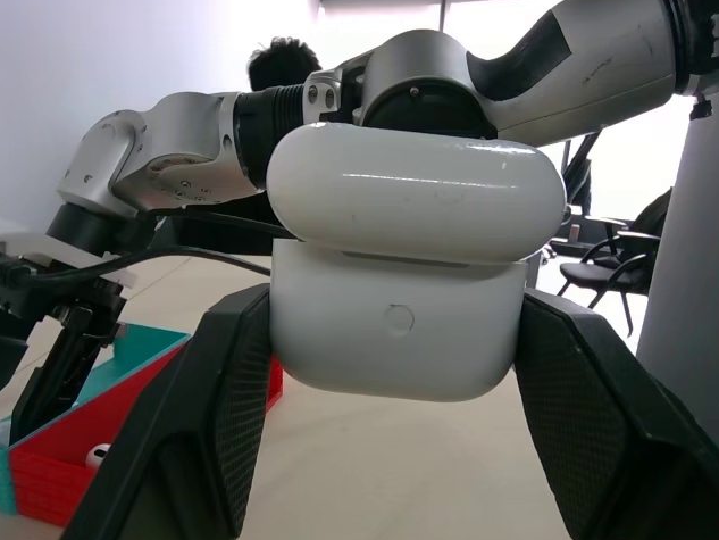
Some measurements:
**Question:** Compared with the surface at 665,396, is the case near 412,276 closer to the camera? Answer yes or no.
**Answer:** no

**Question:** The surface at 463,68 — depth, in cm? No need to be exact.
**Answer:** In this image, the depth of the surface at 463,68 is roughly 22 cm.

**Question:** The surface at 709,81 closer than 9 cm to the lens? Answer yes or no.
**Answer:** no

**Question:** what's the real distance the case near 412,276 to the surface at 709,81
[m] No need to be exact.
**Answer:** The Euclidean distance from the case near 412,276 to the surface at 709,81 measures 0.21 m.

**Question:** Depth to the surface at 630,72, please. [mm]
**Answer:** Looking through the camera, the surface at 630,72 is about 204 mm away.

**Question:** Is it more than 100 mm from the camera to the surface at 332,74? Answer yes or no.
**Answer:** yes

